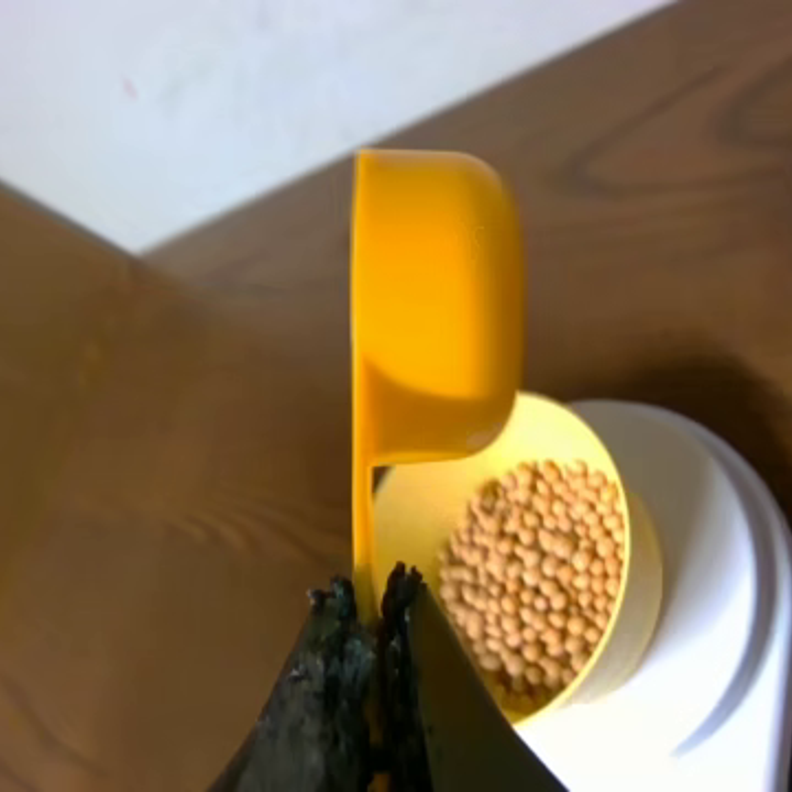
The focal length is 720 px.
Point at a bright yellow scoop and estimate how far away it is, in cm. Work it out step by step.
Position in the image: (436, 249)
Opposite edges: (353, 382), (515, 382)
Apparent size = 515 - 353 = 162 px
Actual size: about 2.8 cm
Depth = focal length * actual size / apparent size = 720 * 2.8 / 162 = 12.4 cm
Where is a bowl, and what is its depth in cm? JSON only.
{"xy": [427, 491], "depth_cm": 30.1}
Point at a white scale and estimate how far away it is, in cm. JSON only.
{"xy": [685, 733], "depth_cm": 22.2}
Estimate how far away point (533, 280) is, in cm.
40.0
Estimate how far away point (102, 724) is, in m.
0.55
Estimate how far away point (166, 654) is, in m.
0.52
